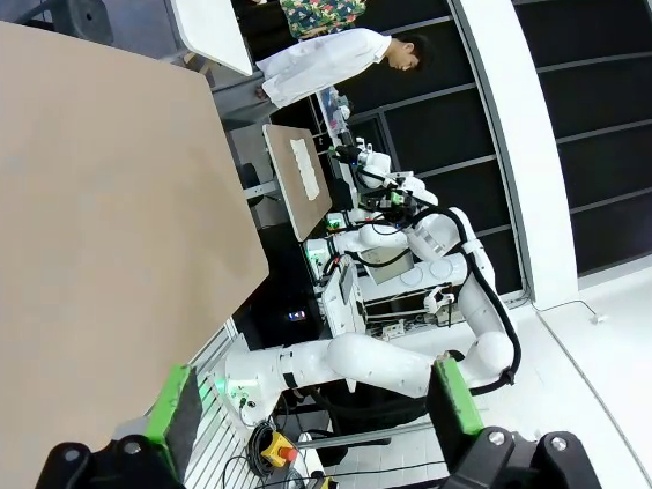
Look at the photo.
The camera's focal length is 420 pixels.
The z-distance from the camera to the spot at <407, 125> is 13.9 feet.
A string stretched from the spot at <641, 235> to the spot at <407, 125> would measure 10.0 feet.
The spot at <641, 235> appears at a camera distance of 12.8 feet.
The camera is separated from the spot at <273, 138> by 6.5 feet.
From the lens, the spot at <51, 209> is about 1.5 feet away.
